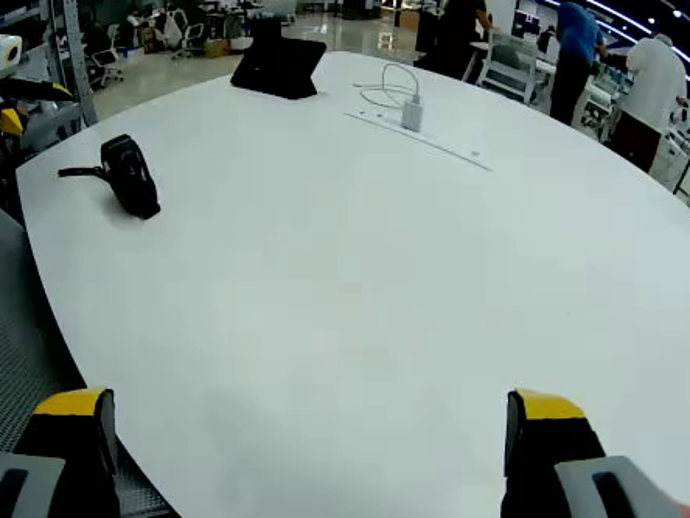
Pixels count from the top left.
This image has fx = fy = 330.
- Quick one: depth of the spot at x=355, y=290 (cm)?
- 30.6cm
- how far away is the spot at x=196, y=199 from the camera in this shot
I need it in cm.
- 37.4cm
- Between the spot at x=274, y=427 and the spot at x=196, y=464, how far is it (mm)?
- 63mm
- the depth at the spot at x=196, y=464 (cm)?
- 17.9cm
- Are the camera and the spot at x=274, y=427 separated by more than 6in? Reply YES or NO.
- YES
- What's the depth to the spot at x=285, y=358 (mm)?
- 250mm
